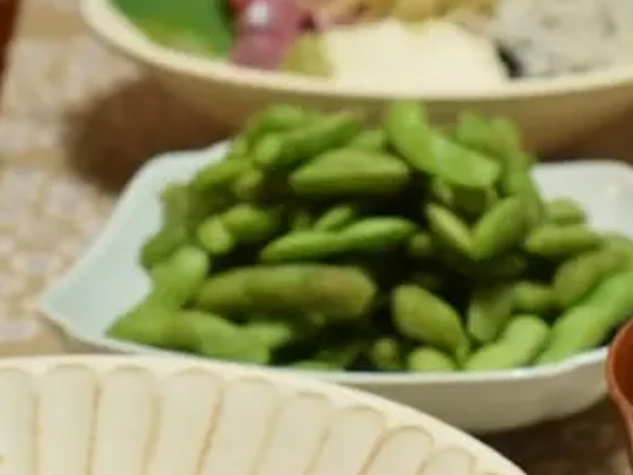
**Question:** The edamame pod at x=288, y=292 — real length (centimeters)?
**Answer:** I make the edamame pod at x=288, y=292 about 5.0 cm.

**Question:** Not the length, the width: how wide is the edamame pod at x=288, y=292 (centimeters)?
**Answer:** Approximately 1.4 cm.

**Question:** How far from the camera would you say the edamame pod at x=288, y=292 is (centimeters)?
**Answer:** I'd say 77.8 cm.

